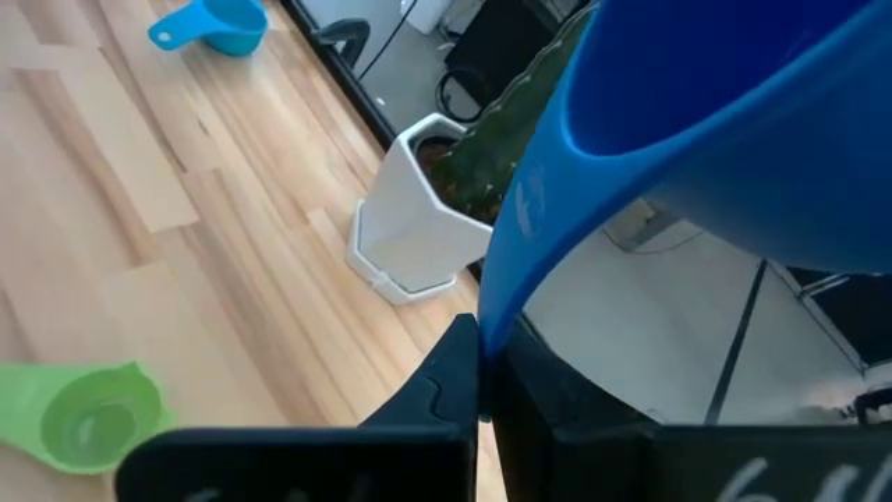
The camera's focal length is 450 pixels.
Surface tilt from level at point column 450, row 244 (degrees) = 85
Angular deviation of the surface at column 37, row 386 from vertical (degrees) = 78
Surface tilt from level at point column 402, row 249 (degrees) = 83
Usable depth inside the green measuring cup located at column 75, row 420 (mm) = 19
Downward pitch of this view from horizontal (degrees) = 41
